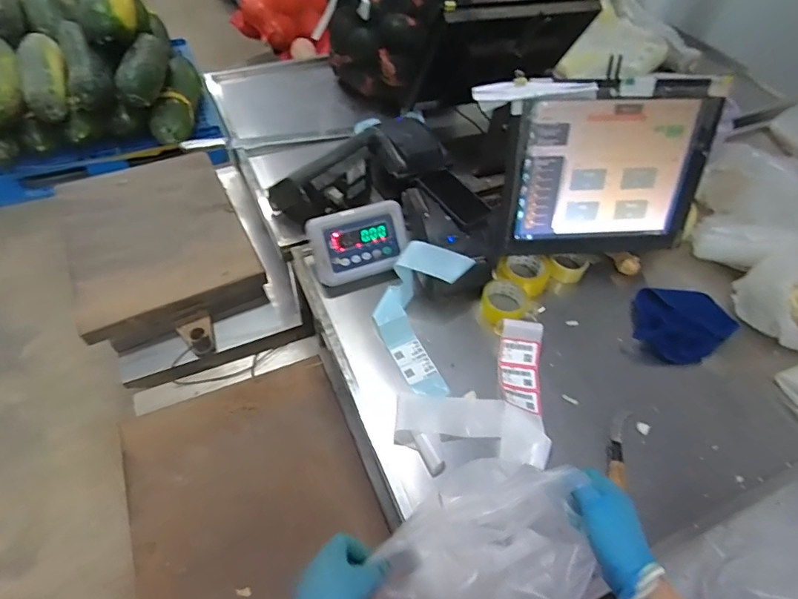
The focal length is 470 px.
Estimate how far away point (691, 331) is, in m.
0.938
